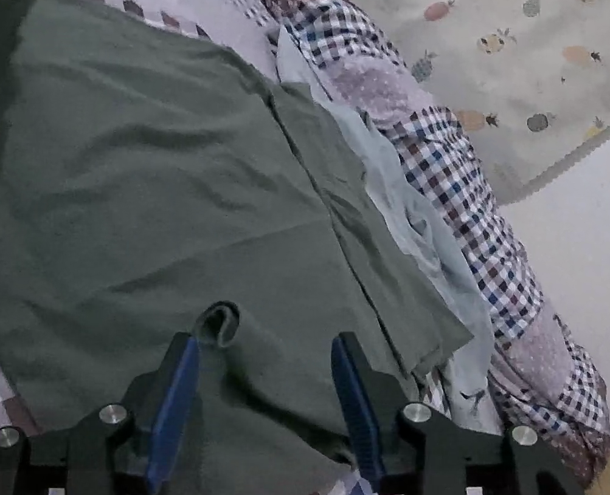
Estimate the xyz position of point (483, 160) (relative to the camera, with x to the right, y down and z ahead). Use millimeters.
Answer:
(676, -320, 1266)

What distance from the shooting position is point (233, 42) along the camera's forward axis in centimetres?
49.0

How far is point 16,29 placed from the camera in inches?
5.98

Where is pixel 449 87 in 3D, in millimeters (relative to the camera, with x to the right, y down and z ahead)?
(567, -610, 1274)

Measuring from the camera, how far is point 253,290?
214mm

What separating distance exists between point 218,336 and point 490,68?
1.476 meters

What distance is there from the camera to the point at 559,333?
90.8 centimetres

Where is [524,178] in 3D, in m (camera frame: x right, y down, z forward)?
(0.829, -0.254, 1.215)

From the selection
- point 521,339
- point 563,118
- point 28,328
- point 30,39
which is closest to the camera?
point 28,328

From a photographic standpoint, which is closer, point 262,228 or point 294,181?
point 262,228

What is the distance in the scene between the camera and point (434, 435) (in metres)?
0.070

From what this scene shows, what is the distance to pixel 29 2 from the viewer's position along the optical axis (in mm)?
161

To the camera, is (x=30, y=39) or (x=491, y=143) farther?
(x=491, y=143)

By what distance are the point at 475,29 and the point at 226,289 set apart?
151.9 centimetres

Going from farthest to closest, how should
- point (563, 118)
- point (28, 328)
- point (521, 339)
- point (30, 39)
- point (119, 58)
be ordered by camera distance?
point (563, 118) → point (521, 339) → point (119, 58) → point (30, 39) → point (28, 328)

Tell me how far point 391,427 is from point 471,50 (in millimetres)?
1536

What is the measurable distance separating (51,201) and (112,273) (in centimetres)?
4.6

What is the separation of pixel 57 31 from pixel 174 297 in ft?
0.648

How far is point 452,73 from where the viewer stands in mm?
1260

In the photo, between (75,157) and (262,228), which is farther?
(262,228)

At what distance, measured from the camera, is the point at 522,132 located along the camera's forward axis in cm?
119.2

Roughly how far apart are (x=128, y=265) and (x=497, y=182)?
138.5 cm

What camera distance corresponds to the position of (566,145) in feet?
3.700
